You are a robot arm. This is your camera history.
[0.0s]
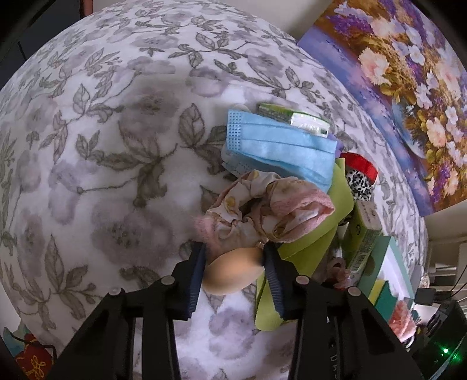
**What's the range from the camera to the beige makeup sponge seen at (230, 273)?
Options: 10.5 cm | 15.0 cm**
10.5 cm

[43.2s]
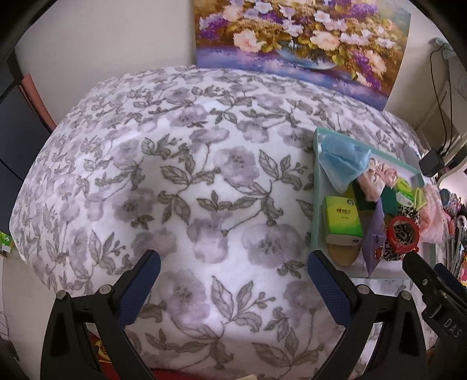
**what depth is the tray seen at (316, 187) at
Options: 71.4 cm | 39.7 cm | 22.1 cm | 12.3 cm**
22.1 cm

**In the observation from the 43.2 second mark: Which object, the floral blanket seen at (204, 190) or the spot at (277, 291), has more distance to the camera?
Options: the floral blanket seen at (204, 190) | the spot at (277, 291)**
the floral blanket seen at (204, 190)

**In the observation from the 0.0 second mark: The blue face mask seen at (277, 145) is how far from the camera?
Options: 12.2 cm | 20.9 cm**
12.2 cm

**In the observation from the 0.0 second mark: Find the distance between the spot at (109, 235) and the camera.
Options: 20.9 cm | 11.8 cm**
11.8 cm

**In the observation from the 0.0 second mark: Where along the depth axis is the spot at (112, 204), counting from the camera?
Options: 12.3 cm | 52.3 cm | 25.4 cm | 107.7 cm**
12.3 cm

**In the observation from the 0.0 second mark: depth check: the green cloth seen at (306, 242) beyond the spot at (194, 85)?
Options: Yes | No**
No

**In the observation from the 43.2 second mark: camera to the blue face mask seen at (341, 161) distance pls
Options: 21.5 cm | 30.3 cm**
21.5 cm

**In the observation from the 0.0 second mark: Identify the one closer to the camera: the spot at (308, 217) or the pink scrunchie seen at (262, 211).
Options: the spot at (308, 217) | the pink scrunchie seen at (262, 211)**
the spot at (308, 217)

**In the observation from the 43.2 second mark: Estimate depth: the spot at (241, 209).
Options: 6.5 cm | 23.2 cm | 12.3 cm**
23.2 cm

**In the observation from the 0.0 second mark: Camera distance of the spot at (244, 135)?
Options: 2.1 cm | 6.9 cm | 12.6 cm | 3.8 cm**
12.6 cm

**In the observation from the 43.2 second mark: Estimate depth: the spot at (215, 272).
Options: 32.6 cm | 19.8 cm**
19.8 cm

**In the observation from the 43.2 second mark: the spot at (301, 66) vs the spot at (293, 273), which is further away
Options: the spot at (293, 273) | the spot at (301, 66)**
the spot at (301, 66)

